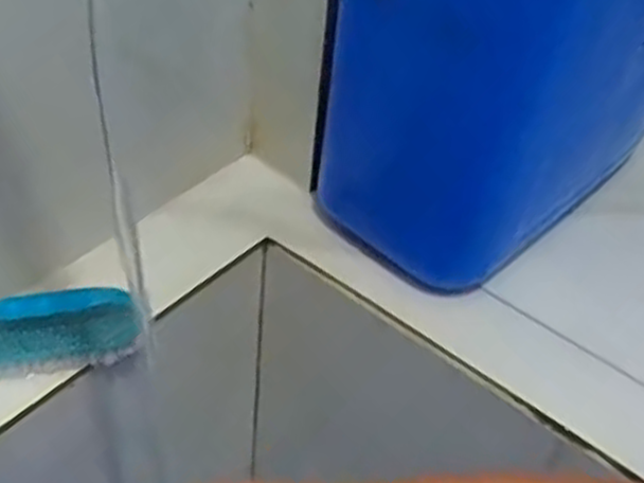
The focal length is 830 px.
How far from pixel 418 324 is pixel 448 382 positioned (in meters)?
0.049

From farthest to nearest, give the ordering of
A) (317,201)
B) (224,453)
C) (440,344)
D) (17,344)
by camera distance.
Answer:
(224,453), (317,201), (440,344), (17,344)

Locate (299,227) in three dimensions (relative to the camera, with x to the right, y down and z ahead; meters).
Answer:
(-0.019, -0.012, 0.677)

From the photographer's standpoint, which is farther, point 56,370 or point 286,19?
point 286,19

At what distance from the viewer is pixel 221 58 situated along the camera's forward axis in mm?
663

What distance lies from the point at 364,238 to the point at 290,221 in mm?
66

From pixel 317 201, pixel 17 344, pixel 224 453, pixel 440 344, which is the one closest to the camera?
pixel 17 344

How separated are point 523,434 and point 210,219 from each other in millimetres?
303

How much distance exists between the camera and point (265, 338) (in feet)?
2.461

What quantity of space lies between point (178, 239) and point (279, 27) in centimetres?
19.6

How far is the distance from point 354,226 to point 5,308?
264mm

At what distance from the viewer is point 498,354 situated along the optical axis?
60.8cm

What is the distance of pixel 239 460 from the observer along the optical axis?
857 millimetres

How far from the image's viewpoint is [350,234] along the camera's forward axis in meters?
0.666

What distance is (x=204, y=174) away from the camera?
69.6 centimetres

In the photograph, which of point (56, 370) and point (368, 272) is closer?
point (56, 370)

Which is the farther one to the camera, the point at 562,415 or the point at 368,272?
the point at 368,272

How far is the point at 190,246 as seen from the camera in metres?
0.701

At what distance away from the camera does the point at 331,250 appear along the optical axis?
2.183 ft

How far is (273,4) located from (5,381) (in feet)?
1.105

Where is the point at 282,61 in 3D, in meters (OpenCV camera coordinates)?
(-0.032, -0.145, 0.668)

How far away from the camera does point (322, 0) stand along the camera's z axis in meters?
0.608

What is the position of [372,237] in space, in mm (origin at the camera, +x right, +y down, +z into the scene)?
(40, -3, 651)
